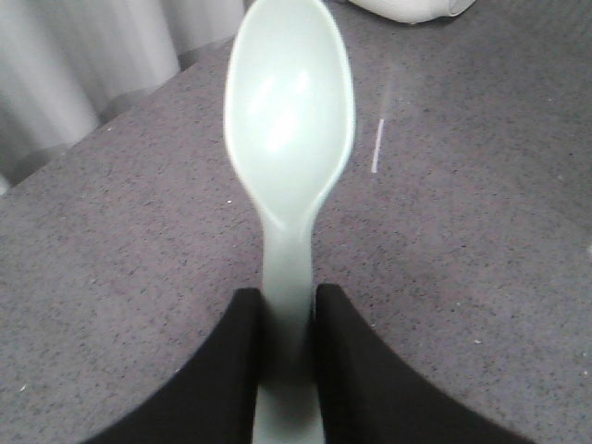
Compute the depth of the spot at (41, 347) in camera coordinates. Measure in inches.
17.7 inches or so.
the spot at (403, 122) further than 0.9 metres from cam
Nope
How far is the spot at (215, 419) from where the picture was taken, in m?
Around 0.064 metres.
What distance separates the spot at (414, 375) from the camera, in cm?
7.9 centimetres from the camera.
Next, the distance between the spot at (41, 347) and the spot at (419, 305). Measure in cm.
Best guess: 37.0 centimetres.
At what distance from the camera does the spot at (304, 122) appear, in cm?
It's roughly 13.8 centimetres from the lens.
